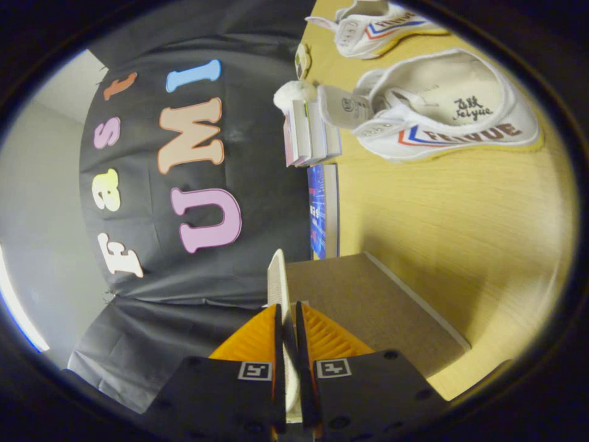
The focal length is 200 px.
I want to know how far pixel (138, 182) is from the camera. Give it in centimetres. Around 72.8 cm.
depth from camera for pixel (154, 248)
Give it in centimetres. Its depth is about 81.9 cm.
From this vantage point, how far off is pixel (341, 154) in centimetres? Maybe 41.7 cm.
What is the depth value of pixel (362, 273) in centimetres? 26.2 cm from the camera.
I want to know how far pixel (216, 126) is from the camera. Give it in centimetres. I'd say 71.5 cm.
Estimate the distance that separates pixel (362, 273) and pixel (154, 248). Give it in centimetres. Around 96.7 cm.
